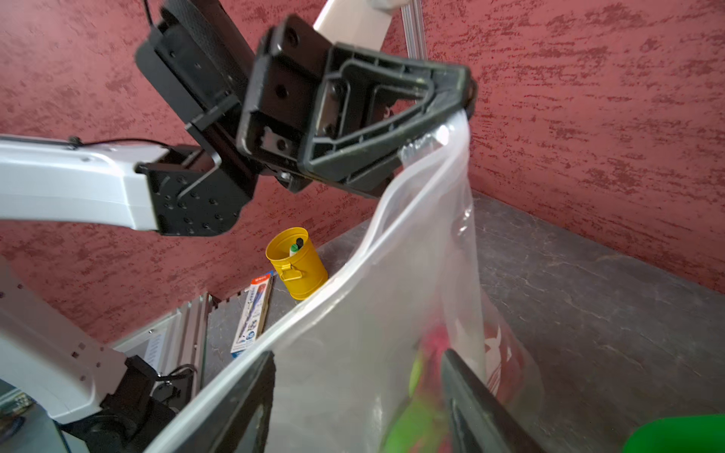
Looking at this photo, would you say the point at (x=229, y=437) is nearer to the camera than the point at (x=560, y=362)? yep
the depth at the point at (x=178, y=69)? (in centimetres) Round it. about 17 centimetres
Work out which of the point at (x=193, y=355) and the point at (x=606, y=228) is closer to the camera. the point at (x=606, y=228)
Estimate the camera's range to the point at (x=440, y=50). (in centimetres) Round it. about 59 centimetres
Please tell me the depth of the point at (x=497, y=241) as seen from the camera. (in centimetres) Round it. about 51 centimetres
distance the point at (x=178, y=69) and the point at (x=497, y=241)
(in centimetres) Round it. about 54 centimetres
